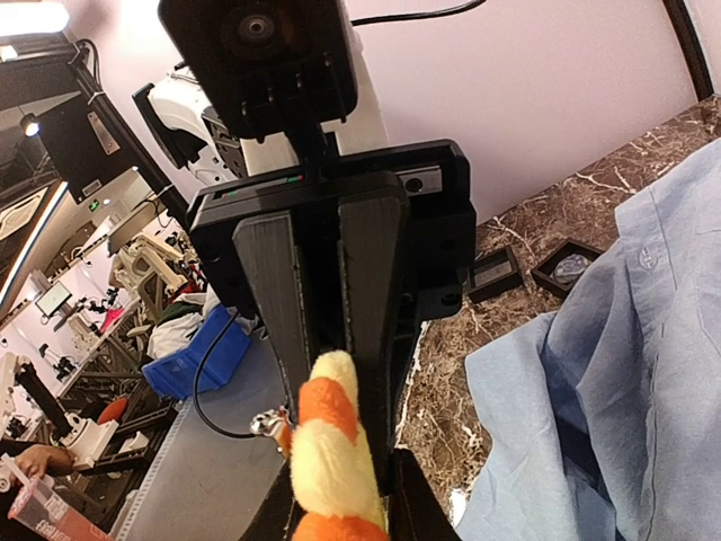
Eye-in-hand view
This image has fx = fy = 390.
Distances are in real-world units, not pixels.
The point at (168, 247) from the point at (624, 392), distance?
Approximately 134.2 cm.
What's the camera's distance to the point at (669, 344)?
It's about 13.4 cm away.
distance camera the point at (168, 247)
The depth is 124.7 cm.
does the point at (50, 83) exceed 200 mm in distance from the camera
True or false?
true
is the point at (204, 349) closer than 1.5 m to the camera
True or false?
true
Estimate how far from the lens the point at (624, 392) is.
Close to 17.7 cm.
